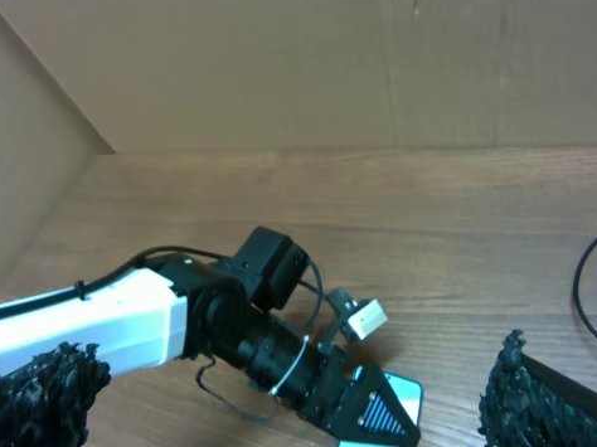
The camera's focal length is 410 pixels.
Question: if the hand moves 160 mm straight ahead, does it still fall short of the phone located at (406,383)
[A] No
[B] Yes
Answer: [B]

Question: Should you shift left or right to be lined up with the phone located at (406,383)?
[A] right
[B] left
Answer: [A]

